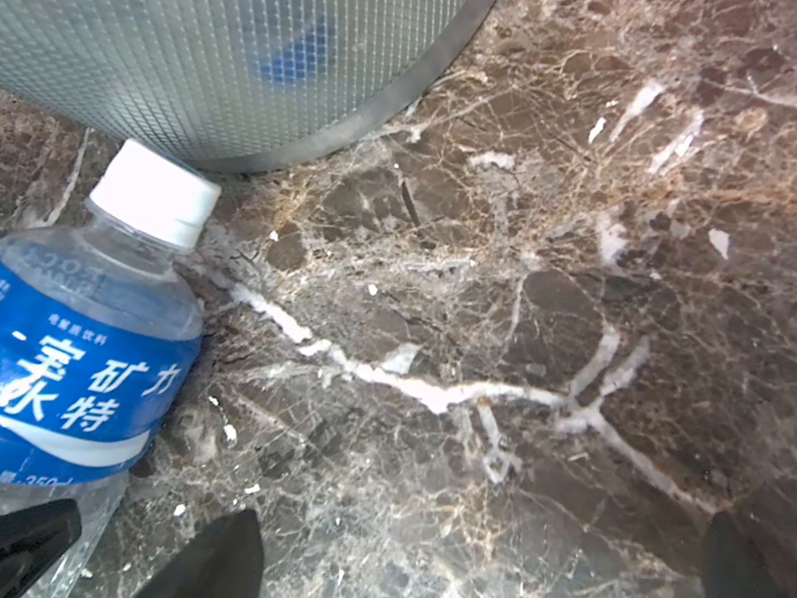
* **required lateral move for the bottle:** left
* **distance from camera to the bottle:** 148 millimetres
